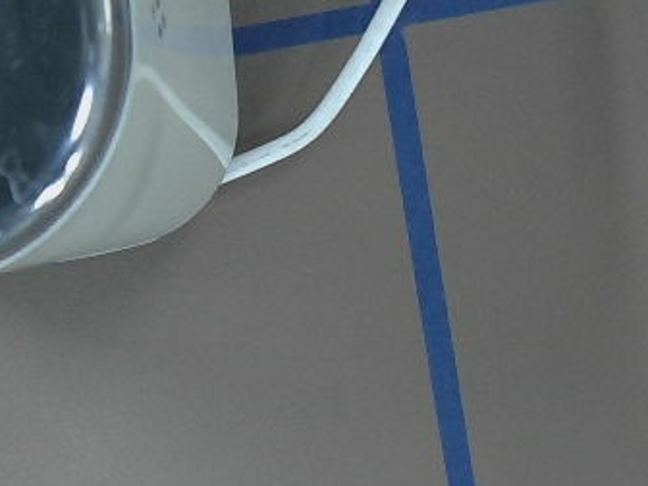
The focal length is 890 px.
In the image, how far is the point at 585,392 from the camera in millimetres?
329

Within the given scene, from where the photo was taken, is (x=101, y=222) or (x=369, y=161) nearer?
(x=101, y=222)

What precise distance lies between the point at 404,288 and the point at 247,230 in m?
0.061

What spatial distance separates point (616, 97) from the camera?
12.72 inches

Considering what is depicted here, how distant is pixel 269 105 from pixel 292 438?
4.86 inches

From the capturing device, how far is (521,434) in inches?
13.02

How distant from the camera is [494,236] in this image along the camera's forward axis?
1.073ft

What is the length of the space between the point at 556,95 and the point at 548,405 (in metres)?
0.113

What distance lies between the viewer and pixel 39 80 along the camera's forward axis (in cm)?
15.1

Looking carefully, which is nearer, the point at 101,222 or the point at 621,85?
the point at 101,222

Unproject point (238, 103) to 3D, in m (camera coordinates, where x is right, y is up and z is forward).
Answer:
(-0.031, 0.050, 0.325)

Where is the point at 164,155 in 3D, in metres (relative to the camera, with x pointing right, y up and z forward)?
(-0.036, 0.020, 0.205)

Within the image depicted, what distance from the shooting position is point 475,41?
32.4 cm

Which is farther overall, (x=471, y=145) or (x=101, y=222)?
(x=471, y=145)

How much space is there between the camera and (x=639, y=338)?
32.7 centimetres

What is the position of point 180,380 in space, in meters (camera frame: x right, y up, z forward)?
(-0.054, -0.052, 0.332)

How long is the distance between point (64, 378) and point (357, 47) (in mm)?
162

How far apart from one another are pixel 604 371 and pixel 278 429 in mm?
123

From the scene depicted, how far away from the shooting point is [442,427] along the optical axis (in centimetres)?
33.1

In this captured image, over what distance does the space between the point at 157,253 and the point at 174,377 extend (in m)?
0.047

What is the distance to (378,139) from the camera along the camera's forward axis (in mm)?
326
